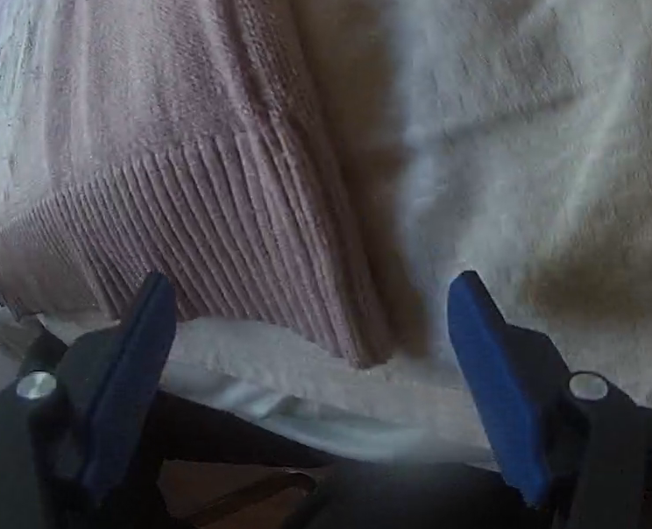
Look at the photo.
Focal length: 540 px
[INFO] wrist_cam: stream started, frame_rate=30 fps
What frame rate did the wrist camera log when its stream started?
30 fps
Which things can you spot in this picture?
Pink ribbed knit garment, pale cloth, two blue-and-black gripper fingers
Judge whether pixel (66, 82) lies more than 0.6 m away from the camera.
no
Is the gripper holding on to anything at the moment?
No, nothing between its jaws
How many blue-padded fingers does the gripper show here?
There are two blue-padded fingers.
